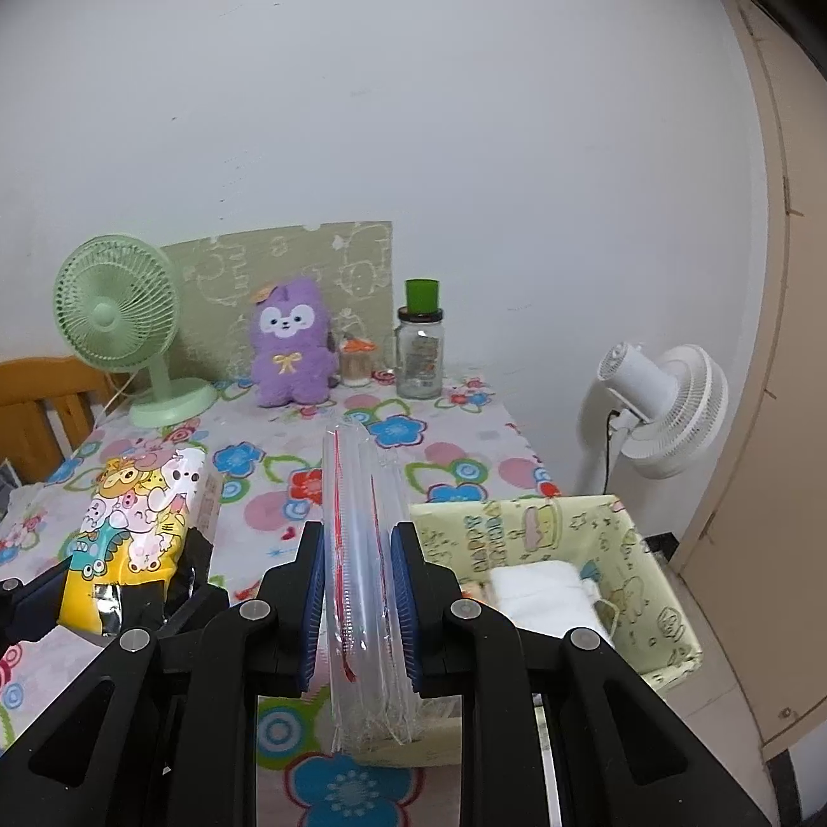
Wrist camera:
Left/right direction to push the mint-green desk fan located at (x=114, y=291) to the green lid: right.
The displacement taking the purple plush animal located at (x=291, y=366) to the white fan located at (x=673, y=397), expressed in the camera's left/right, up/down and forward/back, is 28 inches to the right, 1 inch down and 2 inches back.
